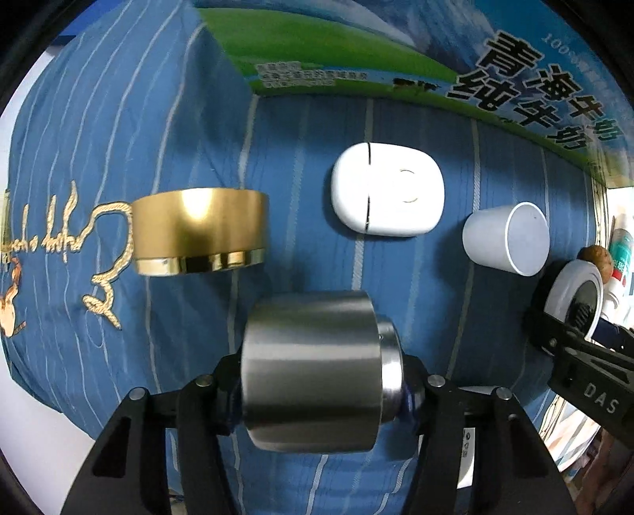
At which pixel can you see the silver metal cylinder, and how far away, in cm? x=313, y=369, 7.3 cm
